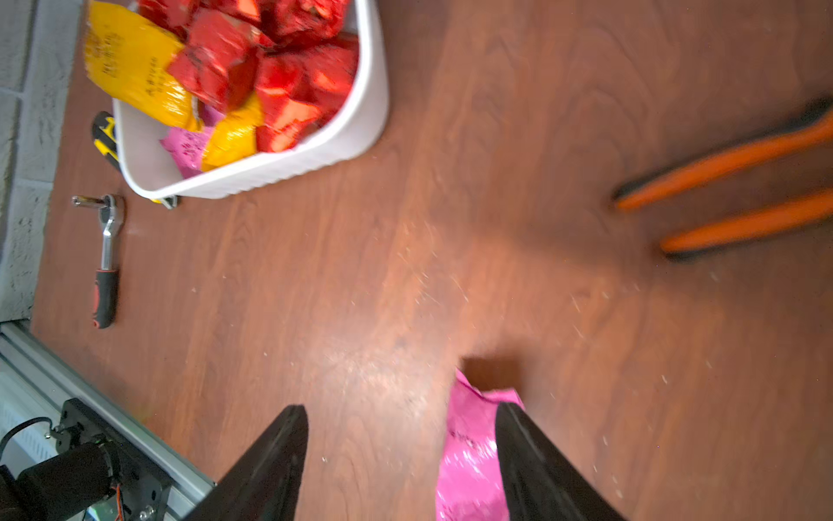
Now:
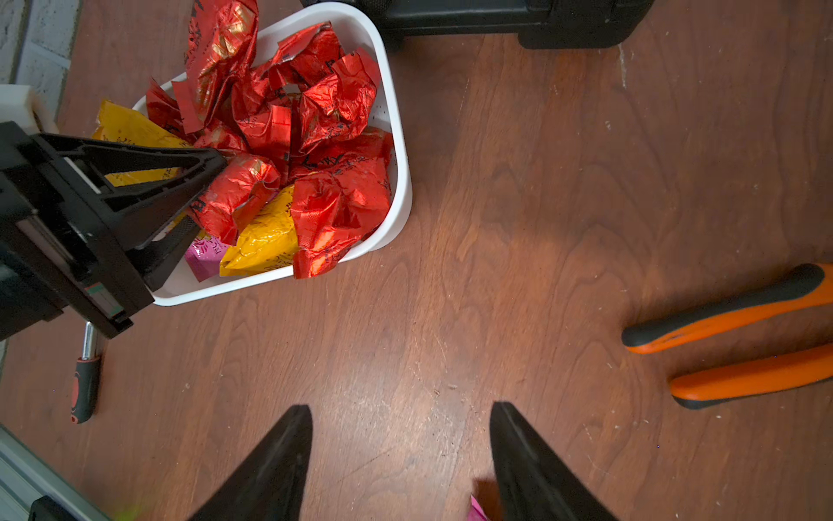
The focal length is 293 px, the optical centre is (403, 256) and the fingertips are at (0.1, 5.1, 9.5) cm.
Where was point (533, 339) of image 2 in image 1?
[522, 214]
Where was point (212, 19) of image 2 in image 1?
out of view
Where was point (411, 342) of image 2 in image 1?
[401, 229]
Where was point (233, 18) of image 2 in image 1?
out of view
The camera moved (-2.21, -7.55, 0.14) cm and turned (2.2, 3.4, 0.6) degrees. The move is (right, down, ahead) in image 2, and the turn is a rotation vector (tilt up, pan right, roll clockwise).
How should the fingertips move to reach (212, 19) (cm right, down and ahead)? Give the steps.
Match in image 1: out of view, so can't triangulate
Depth ≈ 18.5 cm
Right of the camera ≈ -12.1 cm
Down from the camera ≈ -14.0 cm
From the fingertips = (right, down, depth) - fingertips = (-12.1, -14.0, 18.5) - (0.1, 5.1, 9.5) = (-12.2, -19.1, 9.0) cm
Between the fingers? no
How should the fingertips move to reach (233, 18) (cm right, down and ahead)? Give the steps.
Match in image 1: out of view, so can't triangulate
Depth ≈ 18.5 cm
Right of the camera ≈ -10.8 cm
Down from the camera ≈ -14.1 cm
From the fingertips = (right, down, depth) - fingertips = (-10.8, -14.1, 18.5) - (0.1, 5.1, 9.5) = (-10.9, -19.2, 9.0) cm
Between the fingers? no
